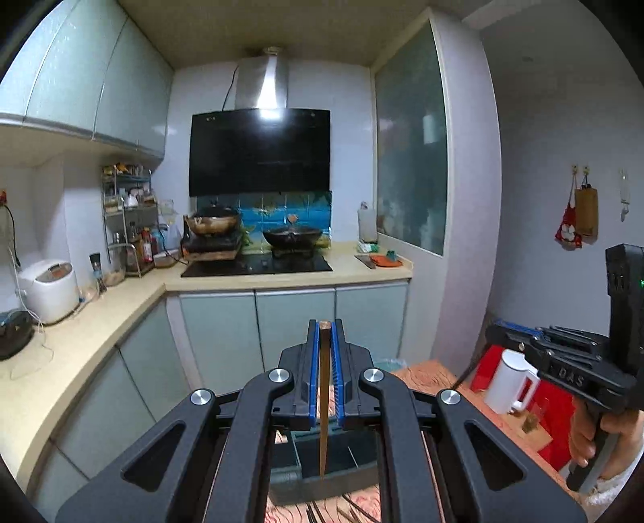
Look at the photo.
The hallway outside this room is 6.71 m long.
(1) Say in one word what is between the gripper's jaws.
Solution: Stick
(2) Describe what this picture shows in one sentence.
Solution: A black two-fingered gripper with a wooden stick between its jaws is in front of a kitchen with pale blue-green cabinets, a stove with pans, and a white jug on a table to the right, where a hand grips another black device.
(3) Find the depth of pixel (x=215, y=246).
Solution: approx. 1.109 m
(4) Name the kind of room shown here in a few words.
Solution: A home kitchen
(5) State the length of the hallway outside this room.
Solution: The hallway is 6.71 m long.
